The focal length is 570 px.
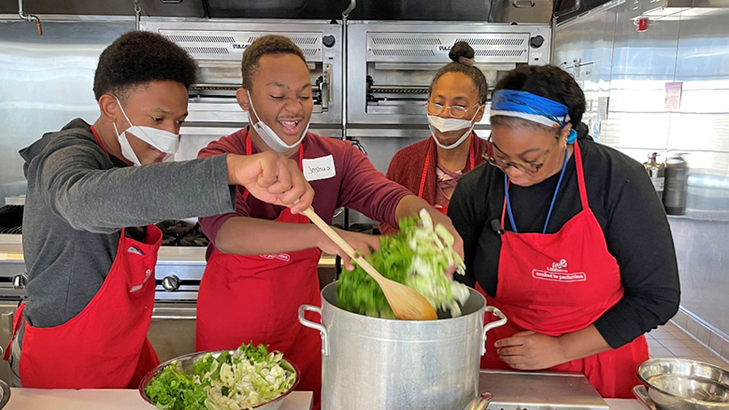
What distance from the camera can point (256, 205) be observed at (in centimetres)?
187

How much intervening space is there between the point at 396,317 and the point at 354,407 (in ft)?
0.61

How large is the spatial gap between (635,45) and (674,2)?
1.37 feet

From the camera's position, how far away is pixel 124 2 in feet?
11.2

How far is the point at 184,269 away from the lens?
9.37 ft

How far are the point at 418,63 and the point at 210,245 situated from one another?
6.07 feet

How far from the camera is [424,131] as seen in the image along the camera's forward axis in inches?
136

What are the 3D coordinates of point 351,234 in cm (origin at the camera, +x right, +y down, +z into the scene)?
(-3, 7, 140)

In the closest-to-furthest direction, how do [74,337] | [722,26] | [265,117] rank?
[74,337]
[265,117]
[722,26]

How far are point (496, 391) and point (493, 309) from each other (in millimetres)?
270

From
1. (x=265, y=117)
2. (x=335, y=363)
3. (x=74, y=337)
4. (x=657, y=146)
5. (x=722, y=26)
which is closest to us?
(x=335, y=363)

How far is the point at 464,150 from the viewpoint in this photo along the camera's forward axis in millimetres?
2621

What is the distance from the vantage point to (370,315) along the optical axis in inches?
44.8

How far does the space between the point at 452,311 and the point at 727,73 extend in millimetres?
2992

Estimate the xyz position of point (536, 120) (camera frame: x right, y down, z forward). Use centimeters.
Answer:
(44, -22, 146)

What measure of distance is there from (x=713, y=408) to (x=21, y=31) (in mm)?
3958

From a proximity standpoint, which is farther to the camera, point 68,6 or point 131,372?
point 68,6

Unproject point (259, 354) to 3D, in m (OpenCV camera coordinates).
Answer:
(-0.25, 0.36, 1.38)

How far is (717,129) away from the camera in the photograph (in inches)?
133

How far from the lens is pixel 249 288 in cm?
189

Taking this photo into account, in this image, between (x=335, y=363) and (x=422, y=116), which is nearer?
(x=335, y=363)

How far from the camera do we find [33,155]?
4.70 feet
